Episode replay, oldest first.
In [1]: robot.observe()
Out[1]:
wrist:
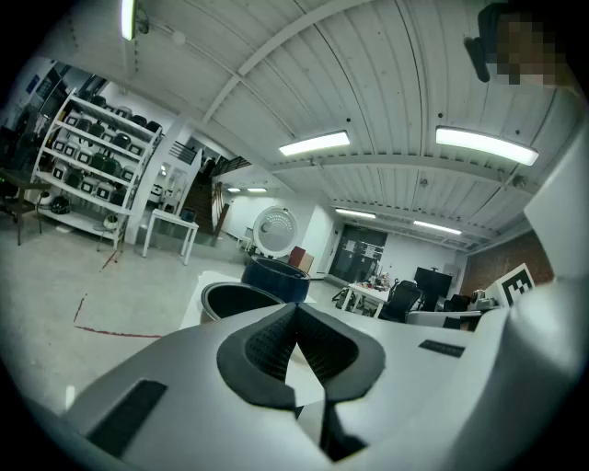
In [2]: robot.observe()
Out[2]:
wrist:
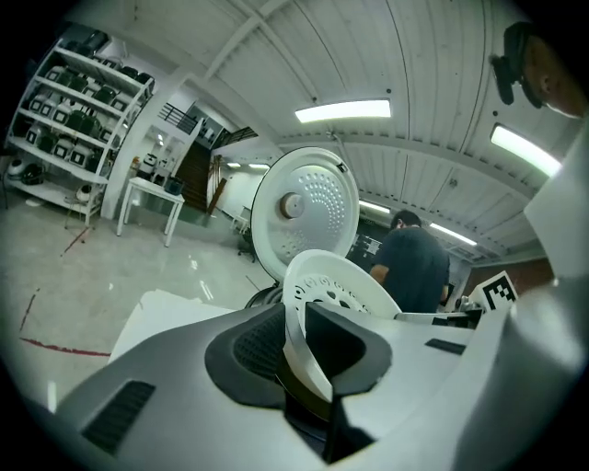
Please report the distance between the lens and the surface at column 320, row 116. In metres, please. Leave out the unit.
1.4
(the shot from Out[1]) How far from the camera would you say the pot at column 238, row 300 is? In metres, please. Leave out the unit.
0.4
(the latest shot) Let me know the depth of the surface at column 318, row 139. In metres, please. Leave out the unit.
2.4
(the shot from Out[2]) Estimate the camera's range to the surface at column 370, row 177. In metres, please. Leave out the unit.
2.7
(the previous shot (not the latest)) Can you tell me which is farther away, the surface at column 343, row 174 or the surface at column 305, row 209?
surface at column 305, row 209
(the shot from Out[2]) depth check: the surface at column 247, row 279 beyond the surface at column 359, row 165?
Nope
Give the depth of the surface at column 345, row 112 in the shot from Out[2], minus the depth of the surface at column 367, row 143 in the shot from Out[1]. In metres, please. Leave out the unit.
-0.7
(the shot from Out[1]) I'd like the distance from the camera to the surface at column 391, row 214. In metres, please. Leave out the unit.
3.4
